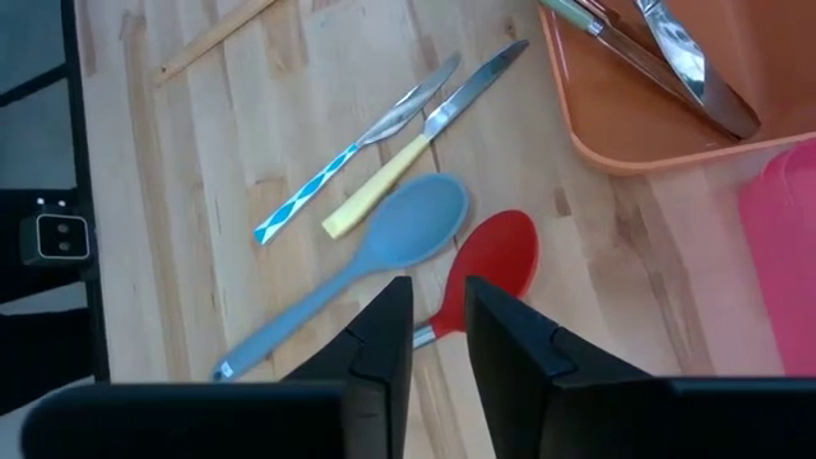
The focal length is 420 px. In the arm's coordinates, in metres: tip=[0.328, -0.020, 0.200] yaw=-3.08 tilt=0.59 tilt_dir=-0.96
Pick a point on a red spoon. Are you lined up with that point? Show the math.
Red spoon: pixel (491, 260)
Where the gripper would land: (515, 290)
Error right in the picture ≈ -0.013 m
Error up in the picture ≈ 0.020 m
Picture right, in the arm's axes = (cos(yaw), sin(yaw)) = (cos(-3.08), sin(-3.08)) = (-0.998, -0.062)
Picture up, in the arm's axes = (-sin(yaw), cos(yaw)) = (0.062, -0.998)
Move = error right · picture right + error up · picture up = -0.013 · (-0.998, -0.062) + 0.020 · (0.062, -0.998) = (0.014, -0.019) m
New position = tip + move = (0.328, -0.020) + (0.014, -0.019) = (0.342, -0.039) m
Length of the move = √(0.014² + (-0.019)²) = 0.024 m
Lined up (within 0.02 m)? 0.024 ≥ 0.02, so no
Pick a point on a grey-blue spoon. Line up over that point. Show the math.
Grey-blue spoon: pixel (384, 249)
Where the gripper would land: (515, 290)
Error right in the picture ≈ -0.095 m
Error up in the picture ≈ 0.031 m
Picture right, in the arm's axes = (cos(yaw), sin(yaw)) = (cos(-3.08), sin(-3.08)) = (-0.998, -0.062)
Picture up, in the arm's axes = (-sin(yaw), cos(yaw)) = (0.062, -0.998)
Move = error right · picture right + error up · picture up = -0.095 · (-0.998, -0.062) + 0.031 · (0.062, -0.998) = (0.097, -0.025) m
New position = tip + move = (0.328, -0.020) + (0.097, -0.025) = (0.425, -0.045) m
Length of the move = √(0.097² + (-0.025)²) = 0.100 m
Already lined up (within 0.02 m)? 0.100 ≥ 0.02, so no
